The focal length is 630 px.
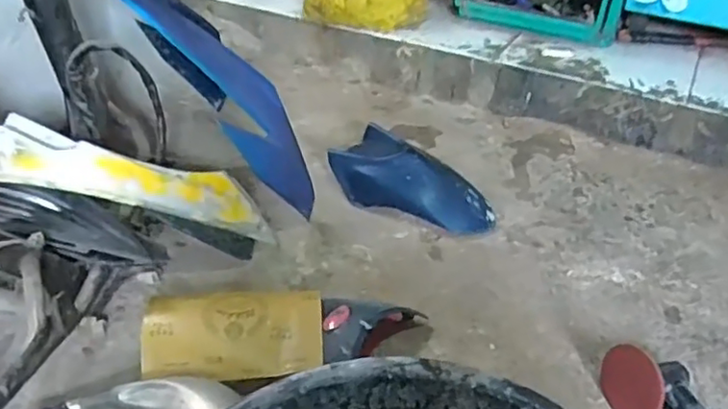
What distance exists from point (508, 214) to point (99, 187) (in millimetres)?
665

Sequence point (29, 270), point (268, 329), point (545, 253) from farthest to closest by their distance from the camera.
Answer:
point (545, 253) > point (268, 329) > point (29, 270)

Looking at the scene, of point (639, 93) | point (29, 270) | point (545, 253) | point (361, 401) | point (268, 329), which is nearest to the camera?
point (361, 401)

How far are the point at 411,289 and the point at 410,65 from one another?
2.190ft

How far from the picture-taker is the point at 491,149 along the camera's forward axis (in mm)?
1267

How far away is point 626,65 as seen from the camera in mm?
1327

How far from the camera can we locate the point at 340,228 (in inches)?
42.88

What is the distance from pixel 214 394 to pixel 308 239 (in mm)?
358

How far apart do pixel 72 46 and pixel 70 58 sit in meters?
0.016

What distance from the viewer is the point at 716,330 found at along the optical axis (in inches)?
34.82

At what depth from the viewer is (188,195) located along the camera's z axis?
3.031 ft

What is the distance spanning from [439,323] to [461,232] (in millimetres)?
219

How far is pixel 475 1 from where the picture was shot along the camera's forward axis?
1.484 metres

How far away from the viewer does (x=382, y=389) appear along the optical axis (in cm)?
59.1

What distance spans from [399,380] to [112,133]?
64.4cm

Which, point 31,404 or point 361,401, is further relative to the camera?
point 31,404

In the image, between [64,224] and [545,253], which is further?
[545,253]

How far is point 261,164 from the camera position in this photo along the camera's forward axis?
0.990 meters

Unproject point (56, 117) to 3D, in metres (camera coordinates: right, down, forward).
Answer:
(-0.513, -0.144, 1.090)

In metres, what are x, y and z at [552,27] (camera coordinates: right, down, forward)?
(0.434, -0.404, 1.451)

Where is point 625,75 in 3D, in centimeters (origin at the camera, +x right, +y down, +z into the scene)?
(54.3, -26.6, 130.0)

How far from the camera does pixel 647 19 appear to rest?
56.78 inches

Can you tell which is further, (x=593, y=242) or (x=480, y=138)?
(x=480, y=138)
